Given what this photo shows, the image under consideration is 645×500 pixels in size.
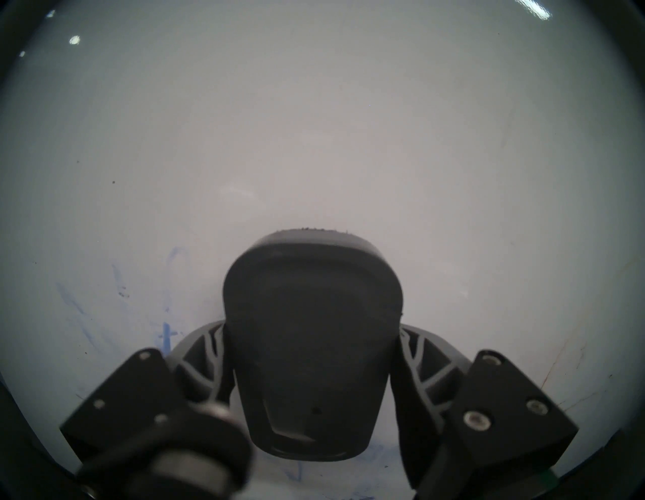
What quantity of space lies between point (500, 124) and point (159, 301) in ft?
0.81

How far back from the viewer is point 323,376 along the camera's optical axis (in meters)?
0.10

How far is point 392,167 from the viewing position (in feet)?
0.46

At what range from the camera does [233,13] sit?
125 mm

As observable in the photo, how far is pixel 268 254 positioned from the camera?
0.271 ft

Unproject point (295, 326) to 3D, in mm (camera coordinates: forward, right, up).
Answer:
(91, -9, -29)

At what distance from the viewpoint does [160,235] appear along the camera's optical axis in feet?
0.45

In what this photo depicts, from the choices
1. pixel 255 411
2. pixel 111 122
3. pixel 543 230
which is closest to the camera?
pixel 255 411

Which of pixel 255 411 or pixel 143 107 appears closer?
pixel 255 411

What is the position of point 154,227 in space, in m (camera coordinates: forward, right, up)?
(0.137, -0.099, 0.012)

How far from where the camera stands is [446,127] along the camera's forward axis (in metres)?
0.14

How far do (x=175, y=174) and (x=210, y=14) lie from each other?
10.7cm

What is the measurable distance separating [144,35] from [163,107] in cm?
6.2

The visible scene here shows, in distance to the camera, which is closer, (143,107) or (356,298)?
(356,298)

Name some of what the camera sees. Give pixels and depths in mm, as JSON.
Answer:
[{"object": "eraser", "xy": [312, 349], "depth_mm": 94}, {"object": "whiteboard", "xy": [313, 121], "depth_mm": 136}]

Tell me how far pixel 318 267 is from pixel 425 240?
9.2 cm

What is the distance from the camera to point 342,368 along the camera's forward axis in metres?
0.10

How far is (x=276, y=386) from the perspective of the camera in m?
0.10
